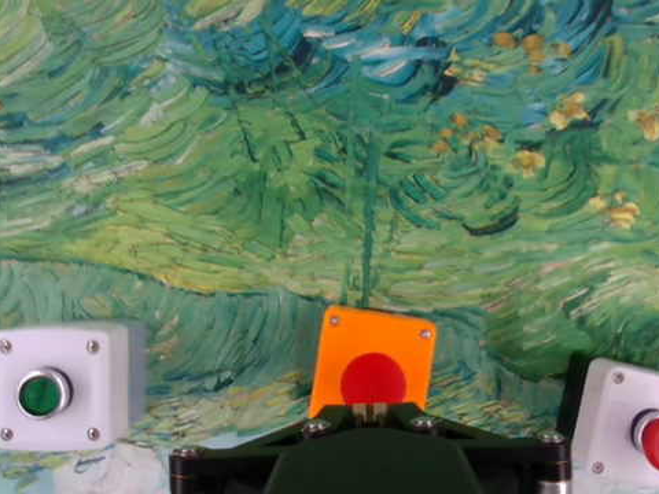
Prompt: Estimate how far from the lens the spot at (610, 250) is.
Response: It's 44.8cm away.

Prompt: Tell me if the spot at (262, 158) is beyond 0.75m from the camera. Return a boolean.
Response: false

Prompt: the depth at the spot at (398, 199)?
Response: I'd say 45.3cm.

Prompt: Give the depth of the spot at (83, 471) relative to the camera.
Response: Depth: 45.9cm.

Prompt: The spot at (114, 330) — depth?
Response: It's roughly 40.4cm from the lens.

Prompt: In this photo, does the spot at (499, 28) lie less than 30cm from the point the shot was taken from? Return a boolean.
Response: false

